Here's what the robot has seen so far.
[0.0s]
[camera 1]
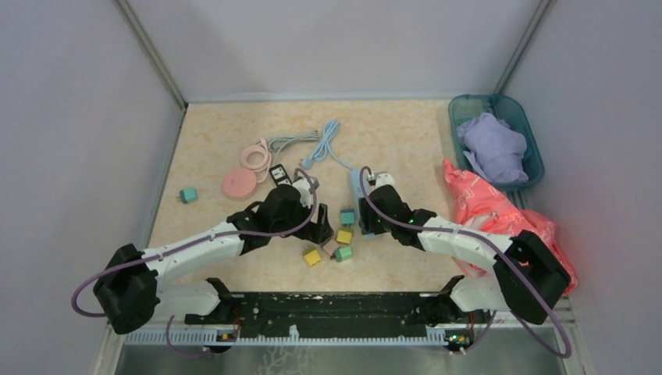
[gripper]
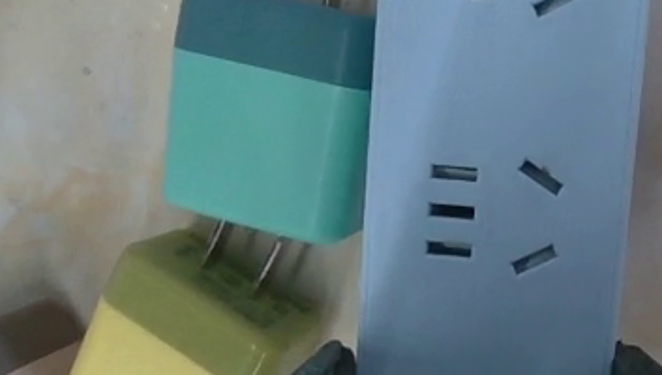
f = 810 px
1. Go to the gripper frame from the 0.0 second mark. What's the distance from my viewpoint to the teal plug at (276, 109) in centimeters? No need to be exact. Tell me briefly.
I'd say 16 cm.
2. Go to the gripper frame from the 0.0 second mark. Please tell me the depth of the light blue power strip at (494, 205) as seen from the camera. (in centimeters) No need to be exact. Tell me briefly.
The camera is 13 cm from the light blue power strip at (494, 205).
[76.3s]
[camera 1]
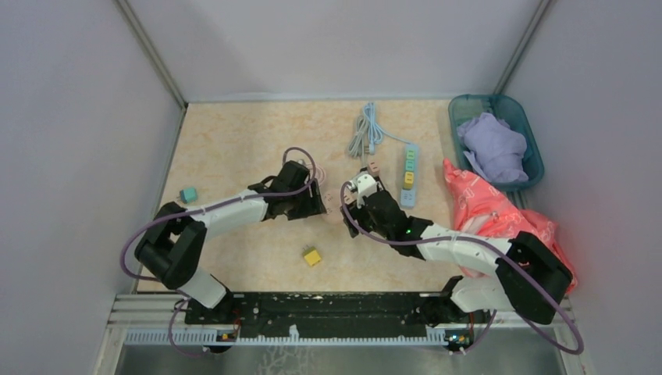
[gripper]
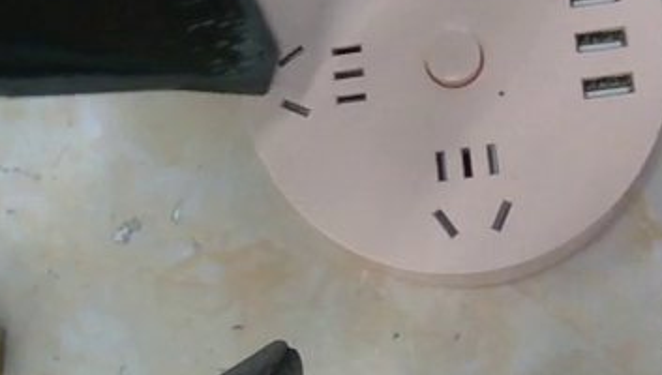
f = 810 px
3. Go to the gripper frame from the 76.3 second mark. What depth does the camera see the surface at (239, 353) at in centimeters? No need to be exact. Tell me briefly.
Around 23 cm.
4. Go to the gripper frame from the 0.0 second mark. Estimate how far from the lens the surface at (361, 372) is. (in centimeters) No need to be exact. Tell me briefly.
I'd say 13 cm.
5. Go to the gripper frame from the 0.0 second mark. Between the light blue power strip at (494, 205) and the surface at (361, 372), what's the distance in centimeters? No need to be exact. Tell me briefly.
Roughly 4 cm in a straight line.
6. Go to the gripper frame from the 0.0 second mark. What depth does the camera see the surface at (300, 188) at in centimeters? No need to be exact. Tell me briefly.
I'd say 16 cm.
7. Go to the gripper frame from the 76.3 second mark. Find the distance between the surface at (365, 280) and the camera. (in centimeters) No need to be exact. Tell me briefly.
It's 23 cm away.
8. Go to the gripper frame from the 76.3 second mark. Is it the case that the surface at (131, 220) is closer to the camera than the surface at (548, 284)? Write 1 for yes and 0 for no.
0
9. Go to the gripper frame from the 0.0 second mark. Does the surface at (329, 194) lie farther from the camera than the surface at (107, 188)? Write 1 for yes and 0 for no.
0
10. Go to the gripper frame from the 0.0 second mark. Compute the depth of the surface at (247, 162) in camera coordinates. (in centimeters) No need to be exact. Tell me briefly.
Around 17 cm.
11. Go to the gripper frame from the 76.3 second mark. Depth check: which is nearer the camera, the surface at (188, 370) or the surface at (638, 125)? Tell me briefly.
the surface at (638, 125)
